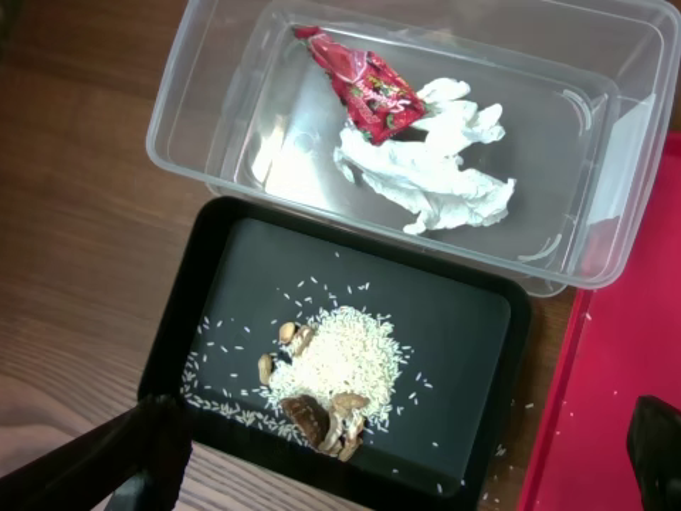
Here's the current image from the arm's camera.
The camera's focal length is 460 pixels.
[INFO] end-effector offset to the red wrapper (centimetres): 2.2 left, then 2.2 up, then 31.1 forward
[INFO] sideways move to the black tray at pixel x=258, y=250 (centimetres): 12.8 left
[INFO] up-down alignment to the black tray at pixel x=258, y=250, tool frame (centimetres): 9.6 down
